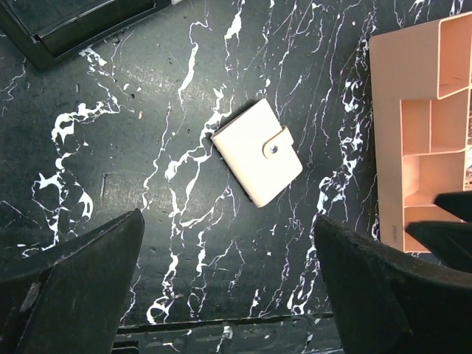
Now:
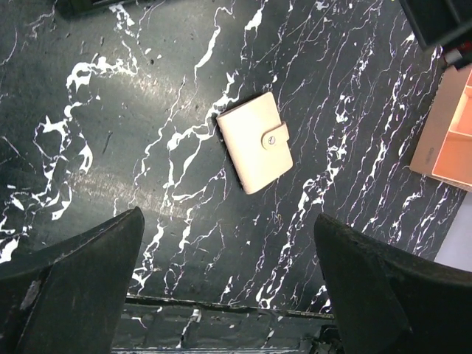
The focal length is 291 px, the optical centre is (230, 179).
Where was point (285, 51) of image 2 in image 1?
[273, 50]
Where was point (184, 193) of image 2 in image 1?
[192, 218]
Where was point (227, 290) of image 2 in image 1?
[255, 304]
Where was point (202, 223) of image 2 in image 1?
[216, 244]
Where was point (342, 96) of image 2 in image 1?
[348, 83]
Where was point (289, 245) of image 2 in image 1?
[314, 248]
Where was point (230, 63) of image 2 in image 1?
[215, 78]
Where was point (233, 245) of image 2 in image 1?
[253, 259]
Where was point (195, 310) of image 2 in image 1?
[226, 327]
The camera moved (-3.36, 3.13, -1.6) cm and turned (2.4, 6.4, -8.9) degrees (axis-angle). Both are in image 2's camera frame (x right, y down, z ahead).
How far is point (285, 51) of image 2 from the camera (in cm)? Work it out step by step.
Same point in image 1: (273, 50)
Lens distortion: small
With the camera's turn undone = (273, 50) rotated by (-2.4, -6.4, 8.9) degrees = (258, 71)
Shift in x = 258 - 285 = -27 px
Pixels from centre = 258 - 230 = 28 px
Depth = (focal length * move right - pixels from centre * move ahead) / shift = (291 * (-3.36) - 28 * (-1.6)) / (-27) = (-977.76 - (-44.8)) / (-27) = -932.96 / (-27) = 34.6 cm
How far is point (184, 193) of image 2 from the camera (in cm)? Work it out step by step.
Same point in image 1: (192, 218)
Lens distortion: small
With the camera's turn undone = (192, 218) rotated by (-2.4, -6.4, 8.9) degrees = (151, 222)
Shift in x = 151 - 184 = -33 px
Pixels from centre = 151 - 230 = -79 px
Depth = (focal length * move right - pixels from centre * move ahead) / shift = (291 * (-3.36) - (-79) * (-1.6)) / (-33) = (-977.76 - 126.4) / (-33) = -1104.16 / (-33) = 33.5 cm
